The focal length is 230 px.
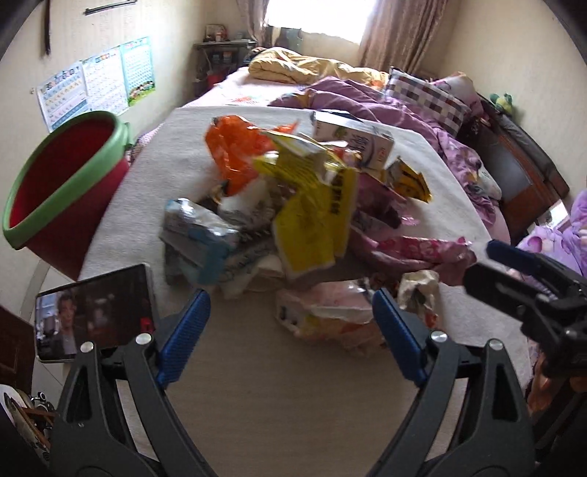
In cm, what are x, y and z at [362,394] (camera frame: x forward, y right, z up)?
(13.0, 5.3, -12.3)

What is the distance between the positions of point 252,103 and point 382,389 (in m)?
1.378

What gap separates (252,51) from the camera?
6.140 ft

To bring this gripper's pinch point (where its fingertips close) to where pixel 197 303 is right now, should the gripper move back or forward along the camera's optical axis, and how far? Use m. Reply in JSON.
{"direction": "back", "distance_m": 0.036}

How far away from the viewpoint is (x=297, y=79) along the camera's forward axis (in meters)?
1.487

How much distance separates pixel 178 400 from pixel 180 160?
0.865 feet

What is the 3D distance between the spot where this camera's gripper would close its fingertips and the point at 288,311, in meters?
0.029

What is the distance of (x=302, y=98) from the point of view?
0.919 m

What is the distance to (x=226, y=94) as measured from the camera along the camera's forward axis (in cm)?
122.5

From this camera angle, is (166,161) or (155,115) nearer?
(166,161)

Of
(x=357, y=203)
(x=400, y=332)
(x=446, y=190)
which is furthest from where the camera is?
(x=446, y=190)

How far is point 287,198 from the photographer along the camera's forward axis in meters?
0.147

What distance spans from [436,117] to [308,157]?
1.725m

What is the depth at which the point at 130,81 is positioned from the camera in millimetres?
1190

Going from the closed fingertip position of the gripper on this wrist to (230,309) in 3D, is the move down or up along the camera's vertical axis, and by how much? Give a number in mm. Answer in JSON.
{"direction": "down", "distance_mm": 26}

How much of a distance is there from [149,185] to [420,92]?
1802 mm

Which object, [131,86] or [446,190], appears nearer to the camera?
[446,190]

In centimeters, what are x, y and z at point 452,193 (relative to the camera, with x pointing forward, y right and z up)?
(30.8, 27.1, 6.2)

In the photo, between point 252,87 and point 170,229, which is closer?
point 170,229

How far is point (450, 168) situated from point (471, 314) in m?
1.016

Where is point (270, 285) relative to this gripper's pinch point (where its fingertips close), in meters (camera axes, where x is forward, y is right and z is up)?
(0.043, -0.017, -0.008)

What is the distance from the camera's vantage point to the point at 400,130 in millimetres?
425

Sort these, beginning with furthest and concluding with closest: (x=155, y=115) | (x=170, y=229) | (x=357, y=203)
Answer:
(x=155, y=115) → (x=357, y=203) → (x=170, y=229)

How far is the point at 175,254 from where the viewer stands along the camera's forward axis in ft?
0.459

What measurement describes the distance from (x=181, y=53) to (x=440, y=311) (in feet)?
9.304

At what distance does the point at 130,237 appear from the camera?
0.598 feet

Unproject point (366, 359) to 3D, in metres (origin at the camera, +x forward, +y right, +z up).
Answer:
(0.148, 0.058, -0.100)
